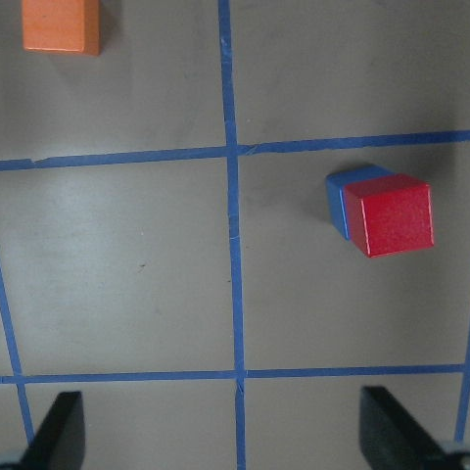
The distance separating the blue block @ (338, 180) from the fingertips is 29 cm.
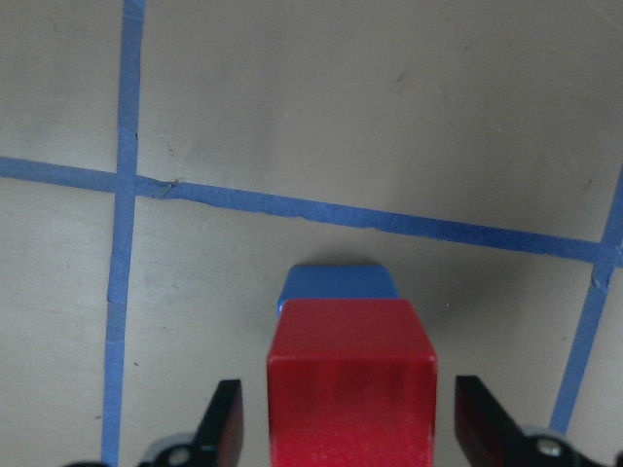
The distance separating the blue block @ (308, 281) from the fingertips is 6 cm.
